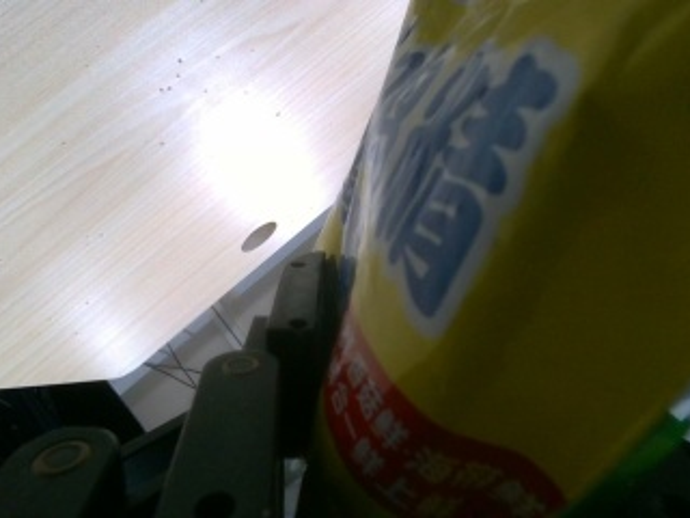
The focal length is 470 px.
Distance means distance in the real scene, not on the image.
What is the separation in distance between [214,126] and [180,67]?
67mm

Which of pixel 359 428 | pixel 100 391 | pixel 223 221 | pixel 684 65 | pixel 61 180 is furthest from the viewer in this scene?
pixel 100 391

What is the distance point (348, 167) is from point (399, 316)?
1.700ft

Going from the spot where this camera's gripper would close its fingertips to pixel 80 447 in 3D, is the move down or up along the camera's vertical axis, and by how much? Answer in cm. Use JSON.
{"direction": "down", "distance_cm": 2.0}

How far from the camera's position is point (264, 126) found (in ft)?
1.201

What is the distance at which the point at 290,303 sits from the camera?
0.099 meters

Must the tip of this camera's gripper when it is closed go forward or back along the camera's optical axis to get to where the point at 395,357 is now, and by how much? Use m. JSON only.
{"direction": "back", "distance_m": 0.050}

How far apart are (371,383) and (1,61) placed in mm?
216

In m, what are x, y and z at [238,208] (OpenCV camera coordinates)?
(-0.104, -0.049, 0.454)

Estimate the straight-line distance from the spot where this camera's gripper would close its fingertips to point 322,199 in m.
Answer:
0.499

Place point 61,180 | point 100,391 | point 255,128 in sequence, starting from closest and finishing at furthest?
point 61,180 → point 255,128 → point 100,391

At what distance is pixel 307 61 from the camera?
13.15 inches

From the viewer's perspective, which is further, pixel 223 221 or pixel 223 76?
pixel 223 221

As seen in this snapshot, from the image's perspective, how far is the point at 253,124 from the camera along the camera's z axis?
35.3 cm

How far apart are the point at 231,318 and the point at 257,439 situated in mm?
1631

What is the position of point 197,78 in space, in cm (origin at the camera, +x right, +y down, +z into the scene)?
(-8.7, -10.6, 27.4)

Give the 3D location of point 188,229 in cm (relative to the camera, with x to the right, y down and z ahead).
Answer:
(-14.2, -2.6, 42.2)

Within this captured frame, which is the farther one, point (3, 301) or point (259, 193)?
point (259, 193)

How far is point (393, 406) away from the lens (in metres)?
0.063

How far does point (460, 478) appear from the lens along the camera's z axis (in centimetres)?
6.1

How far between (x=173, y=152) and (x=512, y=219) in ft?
1.001

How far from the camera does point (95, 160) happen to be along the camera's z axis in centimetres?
27.3

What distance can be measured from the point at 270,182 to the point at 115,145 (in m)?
0.193

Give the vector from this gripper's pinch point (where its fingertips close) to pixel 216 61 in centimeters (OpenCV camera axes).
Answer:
(-8.2, -12.3, 16.1)

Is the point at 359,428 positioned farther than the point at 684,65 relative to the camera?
Yes

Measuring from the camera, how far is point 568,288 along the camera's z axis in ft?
0.166

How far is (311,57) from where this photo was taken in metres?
0.333
